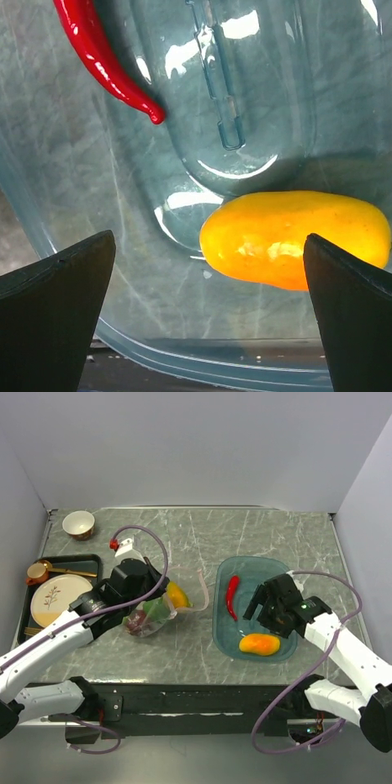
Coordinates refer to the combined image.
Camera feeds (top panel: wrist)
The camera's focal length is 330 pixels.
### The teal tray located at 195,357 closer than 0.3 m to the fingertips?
Yes

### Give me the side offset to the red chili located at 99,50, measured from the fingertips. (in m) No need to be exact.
Left: 0.07 m

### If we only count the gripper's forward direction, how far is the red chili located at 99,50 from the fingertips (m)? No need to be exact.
0.12 m

